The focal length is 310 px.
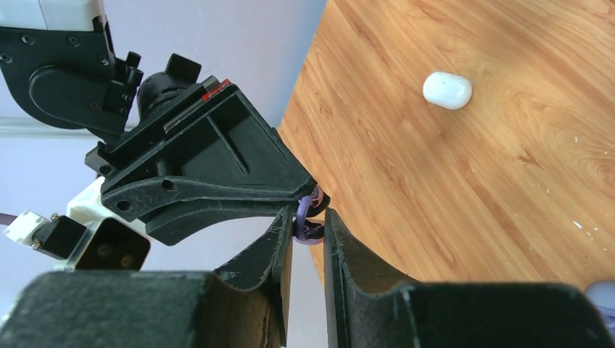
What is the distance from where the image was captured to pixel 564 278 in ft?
0.975

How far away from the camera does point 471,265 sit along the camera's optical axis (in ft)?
1.253

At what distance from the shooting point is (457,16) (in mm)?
387

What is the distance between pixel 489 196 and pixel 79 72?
399 millimetres

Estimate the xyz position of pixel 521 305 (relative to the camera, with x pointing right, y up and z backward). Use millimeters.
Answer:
(21, -13, -32)

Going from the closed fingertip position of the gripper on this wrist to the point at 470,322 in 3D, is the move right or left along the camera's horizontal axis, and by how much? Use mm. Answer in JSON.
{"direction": "right", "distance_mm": 17}

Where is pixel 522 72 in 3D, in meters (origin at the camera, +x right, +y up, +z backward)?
(0.218, 0.109, -0.324)

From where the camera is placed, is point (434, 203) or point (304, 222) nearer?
point (304, 222)

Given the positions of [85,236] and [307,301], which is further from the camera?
[307,301]

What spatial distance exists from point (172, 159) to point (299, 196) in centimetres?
8.4

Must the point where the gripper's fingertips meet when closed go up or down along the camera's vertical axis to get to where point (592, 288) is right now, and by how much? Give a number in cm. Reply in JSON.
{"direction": "down", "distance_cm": 7.6}

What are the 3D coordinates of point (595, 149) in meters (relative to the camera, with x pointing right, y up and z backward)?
(0.250, 0.024, -0.274)

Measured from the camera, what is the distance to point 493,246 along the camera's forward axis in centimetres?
35.8

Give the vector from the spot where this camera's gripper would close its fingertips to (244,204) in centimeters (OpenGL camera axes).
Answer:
(-3.6, 0.3, -1.8)

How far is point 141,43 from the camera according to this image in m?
0.629

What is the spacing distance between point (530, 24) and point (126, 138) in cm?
38.0

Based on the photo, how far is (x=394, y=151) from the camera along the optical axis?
0.491 metres

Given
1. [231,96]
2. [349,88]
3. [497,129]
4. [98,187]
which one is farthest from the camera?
[349,88]

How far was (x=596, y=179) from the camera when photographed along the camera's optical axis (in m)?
0.274

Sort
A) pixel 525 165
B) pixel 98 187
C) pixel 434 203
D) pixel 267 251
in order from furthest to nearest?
pixel 434 203, pixel 525 165, pixel 98 187, pixel 267 251

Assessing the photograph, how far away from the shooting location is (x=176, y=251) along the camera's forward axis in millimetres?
641

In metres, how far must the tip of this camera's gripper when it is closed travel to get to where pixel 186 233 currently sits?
0.095

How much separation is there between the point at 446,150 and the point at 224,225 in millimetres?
509

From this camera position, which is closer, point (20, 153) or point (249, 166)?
point (249, 166)

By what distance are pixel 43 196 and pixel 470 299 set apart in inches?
31.43

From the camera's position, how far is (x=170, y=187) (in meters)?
0.169

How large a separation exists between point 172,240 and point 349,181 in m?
0.430
